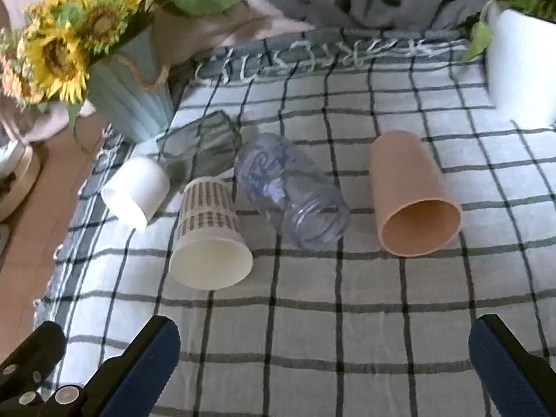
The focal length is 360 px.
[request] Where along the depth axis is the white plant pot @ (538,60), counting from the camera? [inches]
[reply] 12.7
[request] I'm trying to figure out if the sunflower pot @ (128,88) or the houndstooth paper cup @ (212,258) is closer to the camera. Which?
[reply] houndstooth paper cup
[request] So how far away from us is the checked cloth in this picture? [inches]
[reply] 9.9
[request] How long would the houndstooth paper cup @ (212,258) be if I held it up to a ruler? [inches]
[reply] 4.1
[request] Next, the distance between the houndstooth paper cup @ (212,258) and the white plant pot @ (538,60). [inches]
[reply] 15.5
